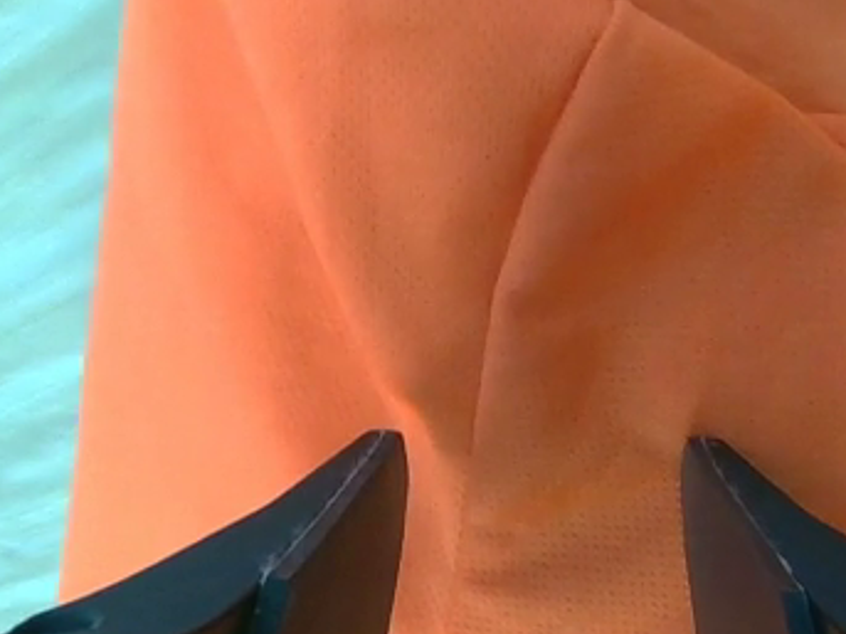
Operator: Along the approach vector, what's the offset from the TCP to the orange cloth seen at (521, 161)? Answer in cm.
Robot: 2.6 cm in the pointing direction.
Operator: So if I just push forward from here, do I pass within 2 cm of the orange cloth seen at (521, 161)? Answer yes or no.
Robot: No.
